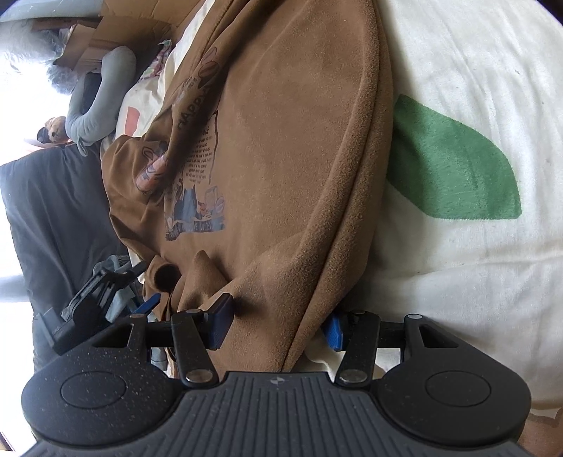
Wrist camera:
What's the difference between how far the dark cover seen at (56, 211) is and how far the spot at (485, 148) is from the camera in inches?
Answer: I'd say 18 inches.
What's the difference between how far the spot at (73, 157) is and how far the spot at (335, 240) is from the camera in inches?
Answer: I'd say 18 inches.
What's the difference between how far the spot at (234, 59) is and how far the spot at (429, 40) is from the camera in inches?
Answer: I'd say 4 inches.
What's the difference between how far the spot at (135, 124) is and how far the spot at (224, 207) is from the camera in inches?
Answer: I'd say 8 inches.
